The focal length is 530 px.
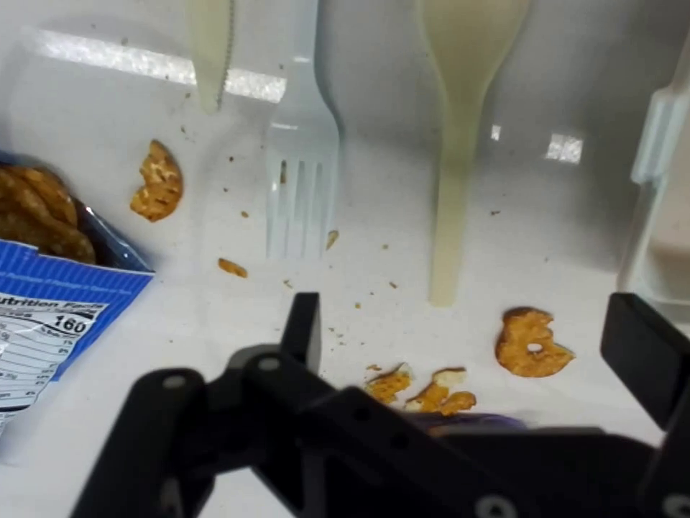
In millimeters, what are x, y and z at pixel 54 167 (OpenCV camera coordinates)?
(-114, -36, 212)

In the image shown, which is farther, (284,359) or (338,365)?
(338,365)

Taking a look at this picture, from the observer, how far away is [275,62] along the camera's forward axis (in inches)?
7.39

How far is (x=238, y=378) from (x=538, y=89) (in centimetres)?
14.6

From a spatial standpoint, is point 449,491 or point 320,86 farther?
point 320,86

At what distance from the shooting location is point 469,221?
0.214 metres

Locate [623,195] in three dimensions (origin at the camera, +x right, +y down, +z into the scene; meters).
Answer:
(0.110, -0.025, 0.204)

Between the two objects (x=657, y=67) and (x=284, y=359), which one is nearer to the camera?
(x=284, y=359)

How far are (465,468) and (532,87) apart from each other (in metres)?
0.153

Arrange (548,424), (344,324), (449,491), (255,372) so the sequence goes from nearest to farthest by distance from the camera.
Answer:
(449,491)
(255,372)
(344,324)
(548,424)

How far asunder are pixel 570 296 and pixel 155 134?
0.604ft

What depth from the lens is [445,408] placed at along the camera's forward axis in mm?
262

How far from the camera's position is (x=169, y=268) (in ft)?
0.762

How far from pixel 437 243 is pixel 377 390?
84 mm

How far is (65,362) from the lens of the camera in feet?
0.786

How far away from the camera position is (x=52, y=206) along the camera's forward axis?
21.1 centimetres

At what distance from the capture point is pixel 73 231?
0.698ft

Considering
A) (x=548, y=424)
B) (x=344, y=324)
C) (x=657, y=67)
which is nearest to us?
(x=657, y=67)

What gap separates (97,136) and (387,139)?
0.110 meters

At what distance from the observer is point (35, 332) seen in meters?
0.225

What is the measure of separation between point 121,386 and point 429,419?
155 mm

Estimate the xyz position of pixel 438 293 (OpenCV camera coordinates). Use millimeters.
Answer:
(41, 15, 231)

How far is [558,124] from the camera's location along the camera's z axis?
19.3cm
